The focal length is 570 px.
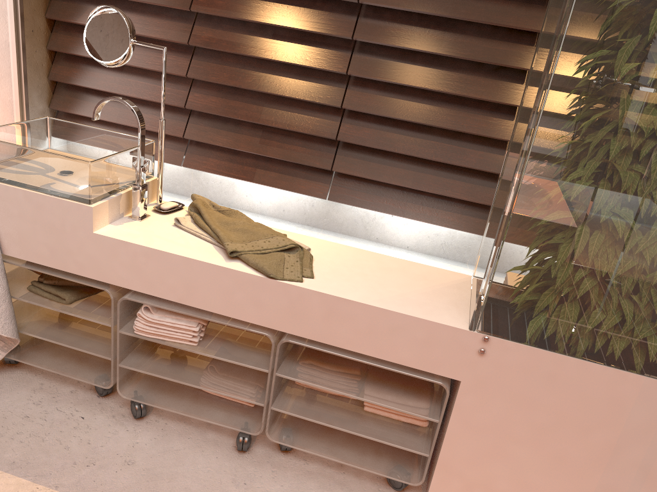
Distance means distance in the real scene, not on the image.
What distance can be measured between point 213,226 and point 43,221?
49cm

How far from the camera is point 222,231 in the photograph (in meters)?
1.67

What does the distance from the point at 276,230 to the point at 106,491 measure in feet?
2.92

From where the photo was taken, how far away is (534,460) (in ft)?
4.96

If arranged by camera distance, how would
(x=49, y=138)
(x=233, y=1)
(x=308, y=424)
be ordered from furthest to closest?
(x=233, y=1)
(x=49, y=138)
(x=308, y=424)

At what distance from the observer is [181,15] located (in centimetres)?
342

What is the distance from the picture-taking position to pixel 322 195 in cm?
351

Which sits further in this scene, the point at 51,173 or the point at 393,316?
the point at 51,173

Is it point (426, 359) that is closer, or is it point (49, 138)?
point (426, 359)

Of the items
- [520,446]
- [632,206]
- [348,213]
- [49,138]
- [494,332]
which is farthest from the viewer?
[348,213]

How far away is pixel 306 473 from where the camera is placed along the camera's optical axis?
1.72m

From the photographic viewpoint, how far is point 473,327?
4.66 ft

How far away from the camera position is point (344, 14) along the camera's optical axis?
10.4ft

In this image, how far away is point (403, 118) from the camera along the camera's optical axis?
3.21m

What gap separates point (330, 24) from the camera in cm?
316

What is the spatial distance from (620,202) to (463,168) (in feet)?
6.95

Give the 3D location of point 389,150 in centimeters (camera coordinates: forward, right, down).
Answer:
(331, 36, -55)

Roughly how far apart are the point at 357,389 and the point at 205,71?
248cm

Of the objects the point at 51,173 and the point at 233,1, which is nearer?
the point at 51,173

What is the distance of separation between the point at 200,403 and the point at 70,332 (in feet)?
1.60

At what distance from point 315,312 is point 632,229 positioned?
782 millimetres

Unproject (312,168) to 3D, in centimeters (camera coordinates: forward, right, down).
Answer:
(354, -10, -48)

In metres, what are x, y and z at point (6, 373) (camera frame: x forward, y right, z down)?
(1.92, -1.09, 0.43)
